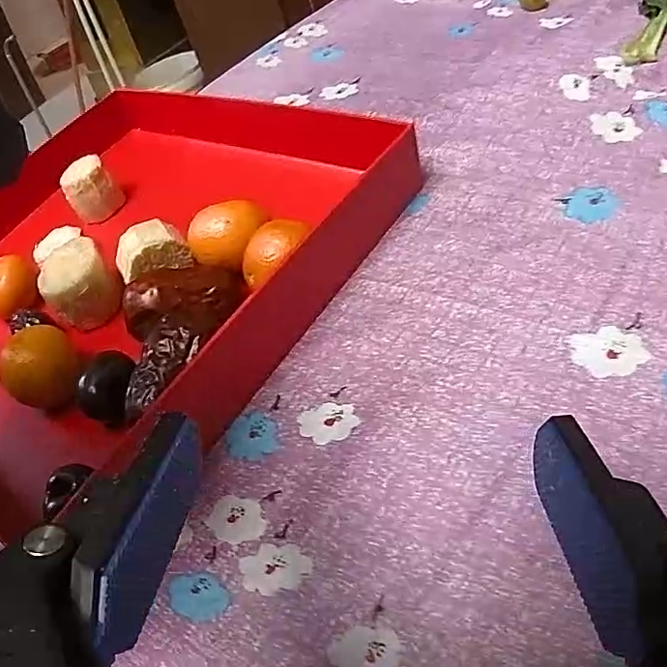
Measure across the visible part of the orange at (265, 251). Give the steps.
True size ≈ 2.9 cm
Edges: (244, 276), (293, 221)
Apparent size = √((293 - 244)² + (276 - 221)²) = 74 px
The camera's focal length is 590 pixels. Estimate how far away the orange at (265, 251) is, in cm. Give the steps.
Distance = focal length · true size / apparent size = 590 · 2.9 / 74 = 23.1 cm
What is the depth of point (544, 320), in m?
0.21
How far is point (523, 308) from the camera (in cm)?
21.2
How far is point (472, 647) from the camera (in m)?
0.13
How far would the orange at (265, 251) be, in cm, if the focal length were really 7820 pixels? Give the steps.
Distance = focal length · true size / apparent size = 7820 · 2.9 / 74 = 306.5 cm
